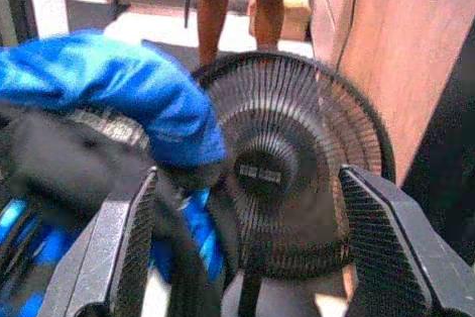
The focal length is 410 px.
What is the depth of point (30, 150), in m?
0.236
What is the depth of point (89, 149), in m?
0.259
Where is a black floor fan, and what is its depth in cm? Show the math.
Position in the image: (297, 122)
Opposite edges: (282, 53), (323, 274)
Span in pixels = √((323 - 282)² + (274 - 53)²) = 225 px
True span ≈ 29.8 cm
Distance = focal length × true span / span in pixels = 410 × 29.8 / 225 = 54.3 cm
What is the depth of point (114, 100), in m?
0.306
